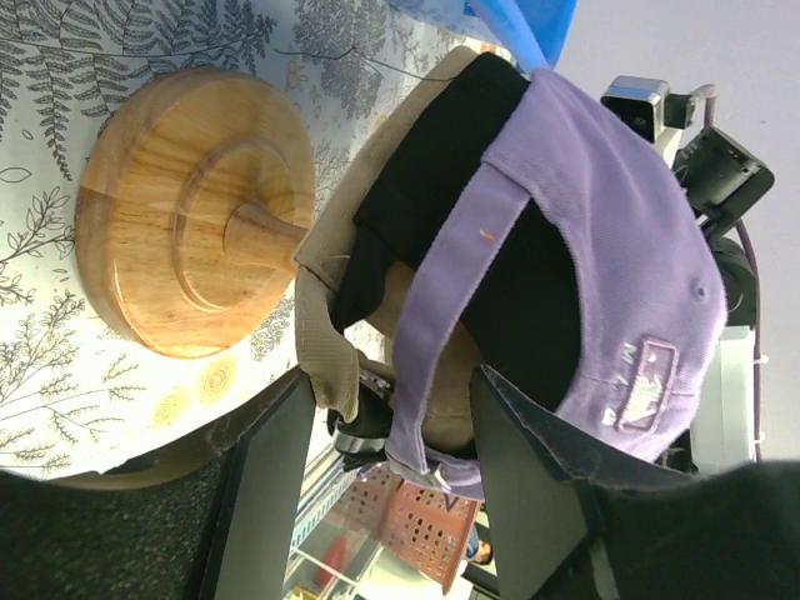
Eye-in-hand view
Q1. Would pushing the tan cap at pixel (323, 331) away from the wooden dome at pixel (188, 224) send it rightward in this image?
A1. Yes.

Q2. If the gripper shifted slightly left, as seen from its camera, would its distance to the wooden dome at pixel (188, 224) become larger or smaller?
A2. Smaller.

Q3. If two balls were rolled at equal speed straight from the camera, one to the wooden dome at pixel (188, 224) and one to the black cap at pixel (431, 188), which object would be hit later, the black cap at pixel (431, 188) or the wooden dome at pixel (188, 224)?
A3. The wooden dome.

